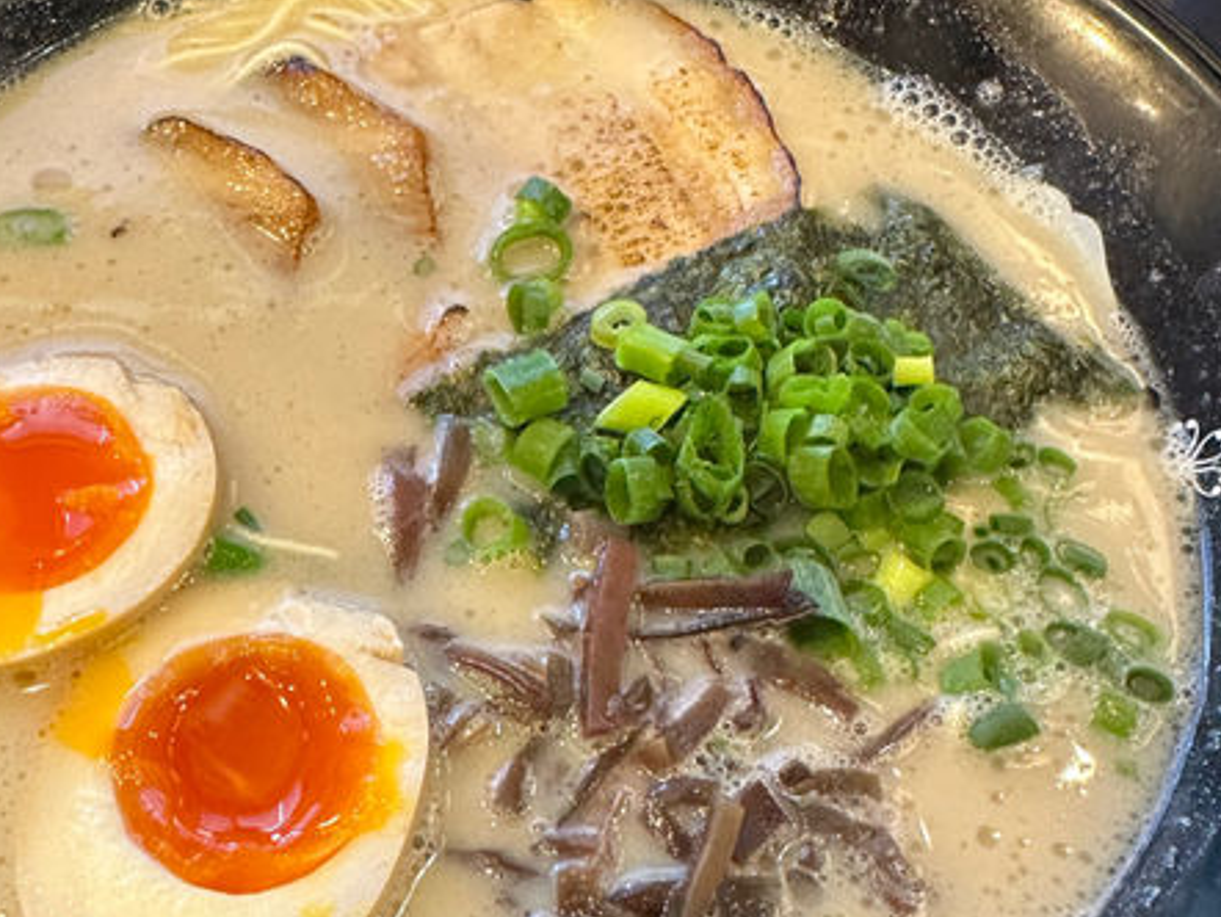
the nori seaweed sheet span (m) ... 0.10
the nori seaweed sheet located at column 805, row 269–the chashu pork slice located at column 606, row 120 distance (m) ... 0.04
